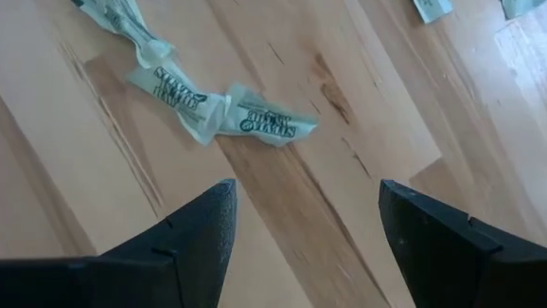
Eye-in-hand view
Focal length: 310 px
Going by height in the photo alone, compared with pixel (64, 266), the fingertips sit higher.
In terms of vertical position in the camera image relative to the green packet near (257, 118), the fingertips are further down.
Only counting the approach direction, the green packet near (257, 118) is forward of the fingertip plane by 8.7cm.
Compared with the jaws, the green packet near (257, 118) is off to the left.
